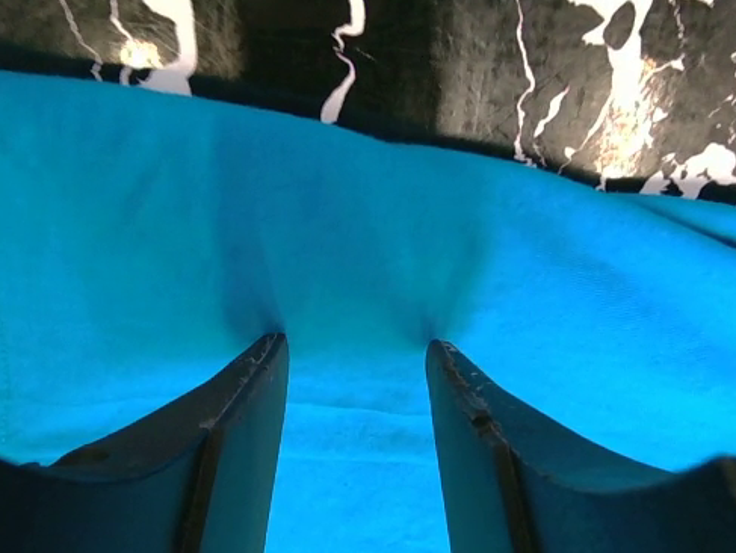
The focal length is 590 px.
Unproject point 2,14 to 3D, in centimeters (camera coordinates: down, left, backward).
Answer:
(-5.3, 7.4, -11.7)

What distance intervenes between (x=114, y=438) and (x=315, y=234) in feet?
0.226

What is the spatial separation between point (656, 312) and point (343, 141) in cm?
9.3

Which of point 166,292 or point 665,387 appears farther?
point 665,387

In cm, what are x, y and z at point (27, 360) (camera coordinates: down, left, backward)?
(2.0, 8.3, -14.2)

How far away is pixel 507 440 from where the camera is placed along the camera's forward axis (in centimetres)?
8.4

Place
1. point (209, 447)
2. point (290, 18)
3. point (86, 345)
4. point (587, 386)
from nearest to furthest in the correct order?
1. point (209, 447)
2. point (290, 18)
3. point (86, 345)
4. point (587, 386)

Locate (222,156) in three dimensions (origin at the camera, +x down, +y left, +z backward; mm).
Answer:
(-26, 31, -127)

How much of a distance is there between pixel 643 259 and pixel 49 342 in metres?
0.147

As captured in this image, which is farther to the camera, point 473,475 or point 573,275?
point 573,275

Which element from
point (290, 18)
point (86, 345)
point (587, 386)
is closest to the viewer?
point (290, 18)

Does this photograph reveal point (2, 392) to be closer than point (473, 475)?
No

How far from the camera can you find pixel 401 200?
0.445 ft

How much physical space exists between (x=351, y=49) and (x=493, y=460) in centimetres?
8.9

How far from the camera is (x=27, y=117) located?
0.120 m

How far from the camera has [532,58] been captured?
13.0 centimetres

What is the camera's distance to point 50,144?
12.2 cm

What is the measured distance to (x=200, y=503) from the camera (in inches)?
2.92

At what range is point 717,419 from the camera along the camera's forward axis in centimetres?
17.3

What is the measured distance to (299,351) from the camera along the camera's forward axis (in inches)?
5.97

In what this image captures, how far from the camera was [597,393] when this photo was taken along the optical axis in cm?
16.5

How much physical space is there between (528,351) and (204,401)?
0.302 ft

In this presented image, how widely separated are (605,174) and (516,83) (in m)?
0.034
